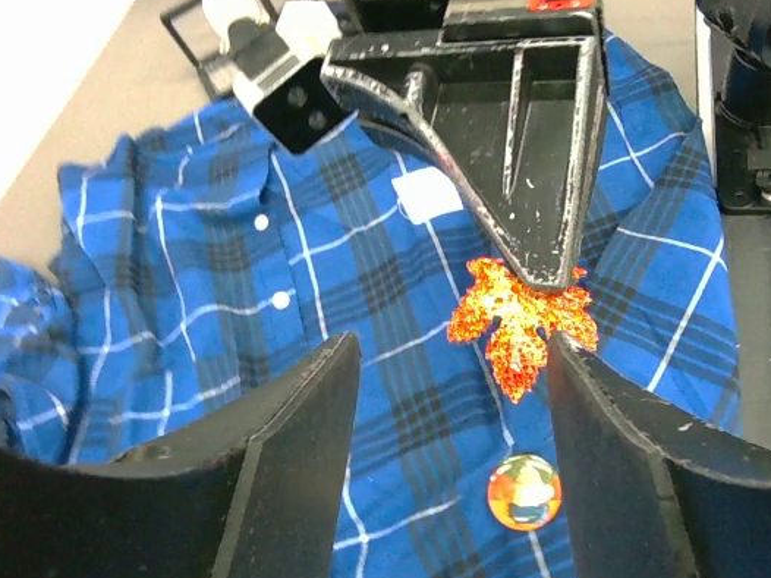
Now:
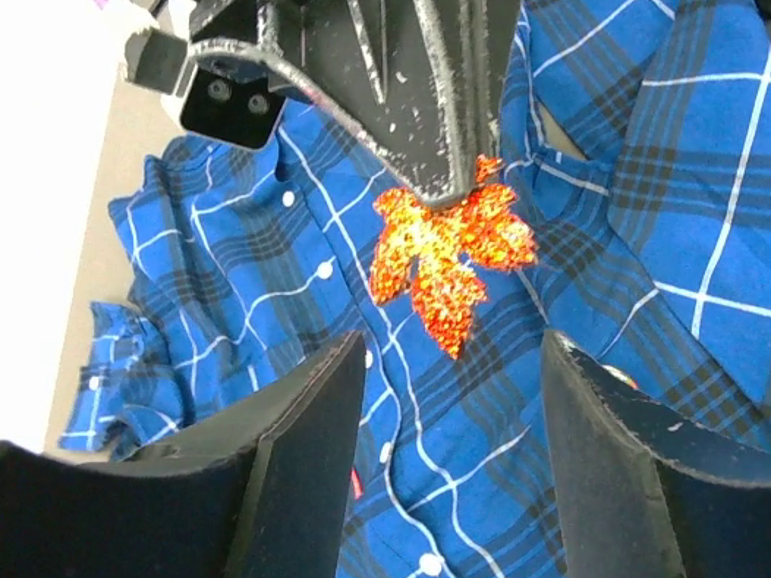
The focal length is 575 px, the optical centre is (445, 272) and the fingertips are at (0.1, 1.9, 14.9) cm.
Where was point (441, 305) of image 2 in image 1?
[516, 361]
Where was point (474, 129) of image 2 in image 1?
[576, 244]
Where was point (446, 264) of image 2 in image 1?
[526, 331]
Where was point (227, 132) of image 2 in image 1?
[285, 134]
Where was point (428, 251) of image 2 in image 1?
[512, 316]
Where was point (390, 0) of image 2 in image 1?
[531, 123]
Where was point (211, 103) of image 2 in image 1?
[285, 104]
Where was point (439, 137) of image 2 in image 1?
[555, 240]
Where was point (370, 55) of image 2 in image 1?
[511, 156]
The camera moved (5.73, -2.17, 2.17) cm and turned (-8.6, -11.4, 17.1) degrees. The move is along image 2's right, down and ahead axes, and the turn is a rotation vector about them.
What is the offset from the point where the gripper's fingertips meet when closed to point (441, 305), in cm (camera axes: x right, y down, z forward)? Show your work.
In image 1: (516, 361)
Lens distortion: small
Corrected for the turn = (516, 361) rotated by (8.6, 11.4, -17.1) degrees = (645, 234)
Shift in x = 645 - 441 = 204 px
Pixels from centre = 645 - 445 = 200 px
Depth = (focal length * move right - pixels from centre * move ahead) / shift = (575 * 5.73 - 200 * 2.17) / 204 = (3294.75 - 434) / 204 = 2860.75 / 204 = 14.0 cm
Right of the camera = (x - centre x) * depth / focal length = (441 - 445) * 14.0 / 575 = -0.1 cm
Down from the camera = (y - centre y) * depth / focal length = (305 - 272) * 14.0 / 575 = 0.8 cm
Offset = (right, down, depth) - fingertips = (-0.1, 0.8, 14.0) - (0.1, 1.9, 14.9) = (-0.2, -1.1, -0.9) cm
Is that point where the fingertips would close? maybe
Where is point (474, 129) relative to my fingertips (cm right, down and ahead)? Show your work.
In image 1: (576, 244)
Lens distortion: small
Corrected for the turn = (576, 244) rotated by (8.6, 11.4, -17.1) degrees = (678, 93)
Shift in x = 678 - 474 = 204 px
Pixels from centre = 678 - 445 = 233 px
Depth = (focal length * move right - pixels from centre * move ahead) / shift = (575 * 5.73 - 233 * 2.17) / 204 = (3294.75 - 505.61) / 204 = 2789.14 / 204 = 13.7 cm
Right of the camera = (x - centre x) * depth / focal length = (474 - 445) * 13.7 / 575 = 0.7 cm
Down from the camera = (y - centre y) * depth / focal length = (129 - 272) * 13.7 / 575 = -3.4 cm
Offset = (right, down, depth) - fingertips = (0.7, -3.4, 13.7) - (0.1, 1.9, 14.9) = (0.6, -5.3, -1.2) cm
Is that point where the fingertips would close? no
